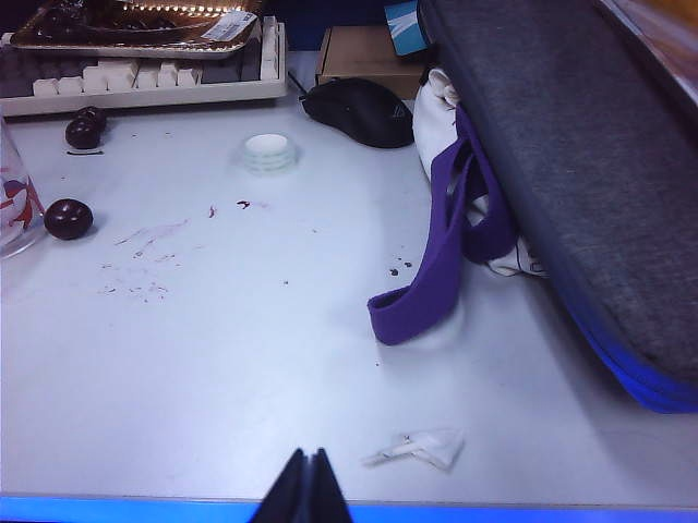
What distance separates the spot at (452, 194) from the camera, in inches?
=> 11.9 in.
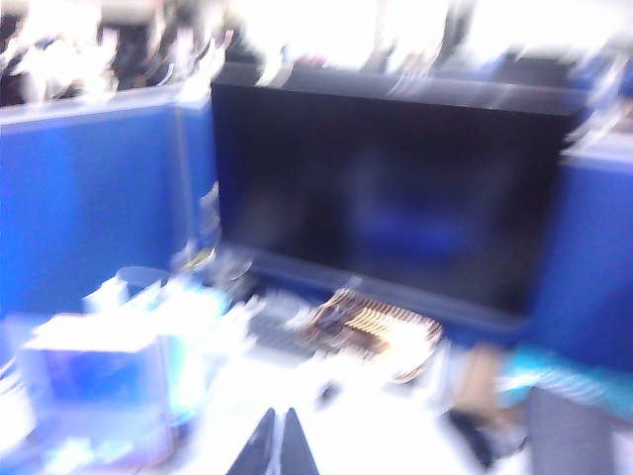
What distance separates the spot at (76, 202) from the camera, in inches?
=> 33.7 in.
